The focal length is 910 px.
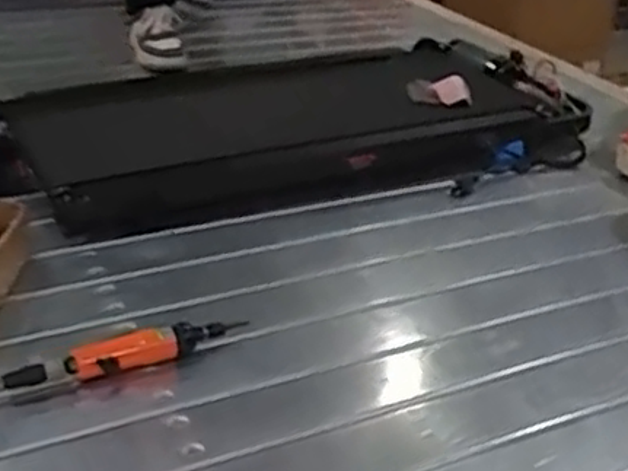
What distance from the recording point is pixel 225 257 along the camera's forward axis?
4.507ft

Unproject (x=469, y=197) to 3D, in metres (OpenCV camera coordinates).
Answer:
(0.276, -0.067, 1.599)

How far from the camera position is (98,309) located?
1.221 metres

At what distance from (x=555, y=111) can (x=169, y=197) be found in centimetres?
88.0

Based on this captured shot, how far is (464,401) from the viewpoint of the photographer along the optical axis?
107.1 centimetres

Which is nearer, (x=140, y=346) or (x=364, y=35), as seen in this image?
(x=140, y=346)

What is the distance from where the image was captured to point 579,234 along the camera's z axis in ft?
4.950

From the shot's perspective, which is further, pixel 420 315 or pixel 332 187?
pixel 332 187

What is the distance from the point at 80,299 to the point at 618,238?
2.858ft

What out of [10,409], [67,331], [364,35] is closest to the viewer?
[10,409]

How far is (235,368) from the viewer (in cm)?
112.3

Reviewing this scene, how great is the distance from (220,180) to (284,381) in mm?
447

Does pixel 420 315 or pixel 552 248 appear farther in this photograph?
pixel 552 248

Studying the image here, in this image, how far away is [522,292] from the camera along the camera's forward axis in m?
1.324

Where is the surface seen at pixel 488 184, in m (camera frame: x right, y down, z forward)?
(0.320, -0.093, 1.652)

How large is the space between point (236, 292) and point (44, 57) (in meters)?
1.210

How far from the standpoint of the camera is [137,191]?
1.420 m

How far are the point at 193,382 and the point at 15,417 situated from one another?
0.653ft

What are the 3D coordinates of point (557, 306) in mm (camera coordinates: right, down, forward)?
(352, 103, 1301)

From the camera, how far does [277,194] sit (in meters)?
1.507

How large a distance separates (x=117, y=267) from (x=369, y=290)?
389 millimetres

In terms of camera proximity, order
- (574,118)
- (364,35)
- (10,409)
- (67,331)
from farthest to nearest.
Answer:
(364,35), (574,118), (67,331), (10,409)

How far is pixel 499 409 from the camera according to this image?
106.1 centimetres
